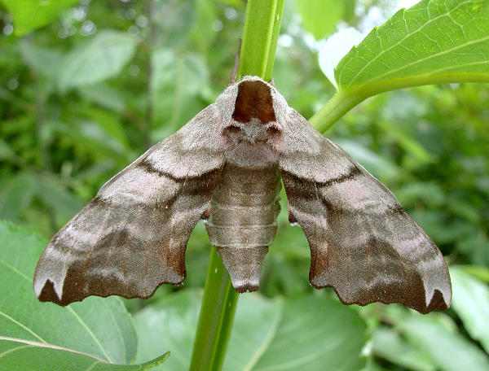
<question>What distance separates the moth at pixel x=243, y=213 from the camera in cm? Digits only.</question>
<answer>11</answer>
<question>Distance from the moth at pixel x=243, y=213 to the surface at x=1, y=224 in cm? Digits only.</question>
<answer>4</answer>
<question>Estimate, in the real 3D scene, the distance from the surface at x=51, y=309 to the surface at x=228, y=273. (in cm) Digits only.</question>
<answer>3</answer>
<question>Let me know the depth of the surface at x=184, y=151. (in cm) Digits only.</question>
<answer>12</answer>
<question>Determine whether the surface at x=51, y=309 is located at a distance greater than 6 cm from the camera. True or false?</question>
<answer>True.</answer>
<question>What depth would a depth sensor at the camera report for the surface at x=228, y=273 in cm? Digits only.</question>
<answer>10</answer>
